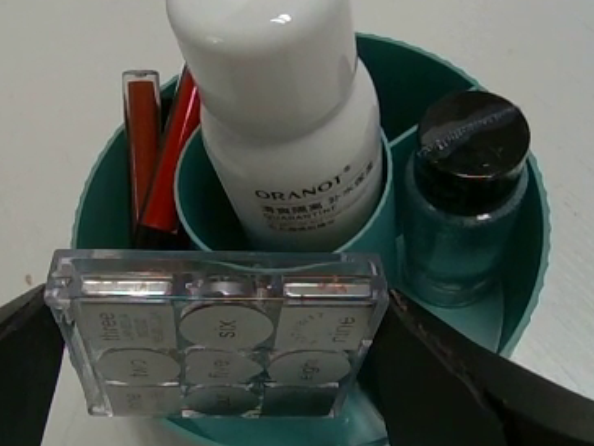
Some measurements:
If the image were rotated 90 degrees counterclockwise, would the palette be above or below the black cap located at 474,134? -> Below.
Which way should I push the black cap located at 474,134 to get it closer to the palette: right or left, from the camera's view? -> Left.
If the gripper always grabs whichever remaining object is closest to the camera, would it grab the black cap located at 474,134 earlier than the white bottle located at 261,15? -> No.
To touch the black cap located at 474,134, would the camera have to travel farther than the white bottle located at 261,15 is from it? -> Yes.
